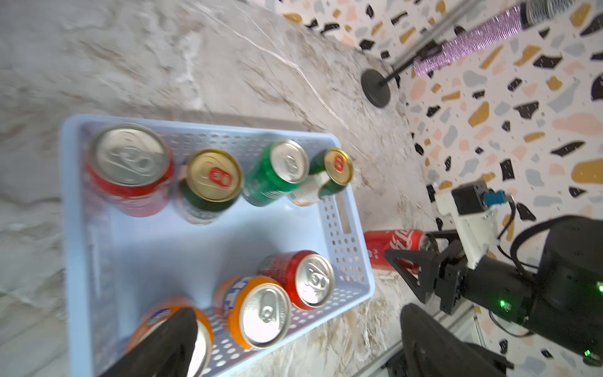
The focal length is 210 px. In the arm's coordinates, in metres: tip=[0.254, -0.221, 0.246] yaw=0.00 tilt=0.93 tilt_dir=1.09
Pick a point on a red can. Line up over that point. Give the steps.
Red can: pixel (128, 161)
Spot straight below the gripper: (205, 287)
Offset right in the image: about -0.092 m
Offset up in the image: about 0.100 m
Image right, in the arm's axes = (cos(yaw), sin(yaw)) = (cos(0.00), sin(0.00)) = (1.000, 0.000)
Image up, in the arm's axes = (-sin(yaw), cos(yaw)) = (0.000, 1.000)
Move = offset right * image right + offset up * image up = -0.092 * (1.000, 0.000) + 0.100 * (0.000, 1.000) = (-0.092, 0.100) m
Target = tip + move = (0.254, -0.221) + (-0.092, 0.100) = (0.162, -0.121) m
Distance to move = sqrt((-0.092)^2 + 0.100^2) = 0.136 m
Lined up already (within 0.02 m)? 0.136 >= 0.02, so no
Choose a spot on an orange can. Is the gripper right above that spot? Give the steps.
Orange can: pixel (252, 303)
Spot straight below the gripper: (205, 287)
Offset right in the image: about 0.024 m
Offset up in the image: about -0.008 m
Image right, in the arm's axes = (cos(yaw), sin(yaw)) = (cos(0.00), sin(0.00)) = (1.000, 0.000)
Image up, in the arm's axes = (-sin(yaw), cos(yaw)) = (0.000, 1.000)
Move = offset right * image right + offset up * image up = 0.024 * (1.000, 0.000) + (-0.008) * (0.000, 1.000) = (0.024, -0.008) m
Target = tip + move = (0.254, -0.221) + (0.024, -0.008) = (0.278, -0.229) m
Distance to move = sqrt(0.024^2 + (-0.008)^2) = 0.025 m
Lined up (within 0.02 m)? 0.025 >= 0.02, so no
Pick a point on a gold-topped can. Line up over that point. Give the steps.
Gold-topped can: pixel (331, 168)
Spot straight below the gripper: (205, 287)
Offset right in the image: about 0.127 m
Offset up in the image: about 0.147 m
Image right, in the arm's axes = (cos(yaw), sin(yaw)) = (cos(0.00), sin(0.00)) = (1.000, 0.000)
Image up, in the arm's axes = (-sin(yaw), cos(yaw)) = (0.000, 1.000)
Move = offset right * image right + offset up * image up = 0.127 * (1.000, 0.000) + 0.147 * (0.000, 1.000) = (0.127, 0.147) m
Target = tip + move = (0.254, -0.221) + (0.127, 0.147) = (0.381, -0.074) m
Distance to move = sqrt(0.127^2 + 0.147^2) = 0.194 m
Lined up already (within 0.02 m)? 0.194 >= 0.02, so no
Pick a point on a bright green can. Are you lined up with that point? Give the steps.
Bright green can: pixel (279, 172)
Spot straight below the gripper: (205, 287)
Offset right in the image: about 0.047 m
Offset up in the image: about 0.123 m
Image right, in the arm's axes = (cos(yaw), sin(yaw)) = (cos(0.00), sin(0.00)) = (1.000, 0.000)
Image up, in the arm's axes = (-sin(yaw), cos(yaw)) = (0.000, 1.000)
Move = offset right * image right + offset up * image up = 0.047 * (1.000, 0.000) + 0.123 * (0.000, 1.000) = (0.047, 0.123) m
Target = tip + move = (0.254, -0.221) + (0.047, 0.123) = (0.301, -0.098) m
Distance to move = sqrt(0.047^2 + 0.123^2) = 0.132 m
Lined up (within 0.02 m)? 0.132 >= 0.02, so no
